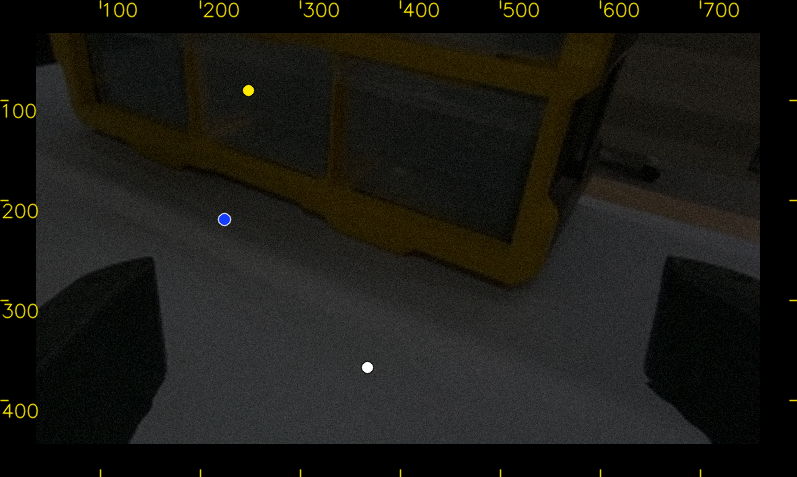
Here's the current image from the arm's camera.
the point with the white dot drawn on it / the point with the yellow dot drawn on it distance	8.1 inches
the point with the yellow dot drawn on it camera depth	13.4 inches
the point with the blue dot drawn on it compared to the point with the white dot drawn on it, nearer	the point with the white dot drawn on it
